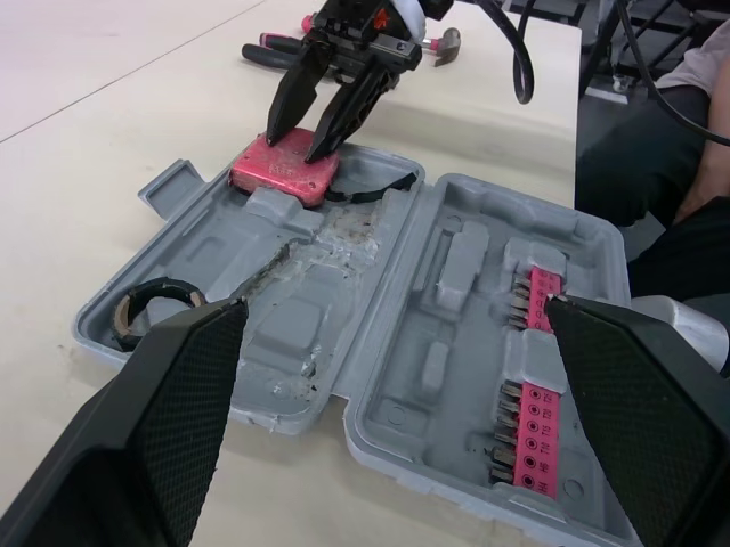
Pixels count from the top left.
Input: How far does the camera sit from the spot at pixel (366, 343)? A rough figure will do.
Output: Maybe 199 mm.
Input: I'd like to know which is nearer the camera: the spot at pixel (487, 149) or the spot at pixel (554, 225).
Output: I'd say the spot at pixel (554, 225).
Input: how far the spot at pixel (586, 393) from the spot at pixel (73, 128)
A rough figure will do.
Output: Roughly 377 mm in a straight line.
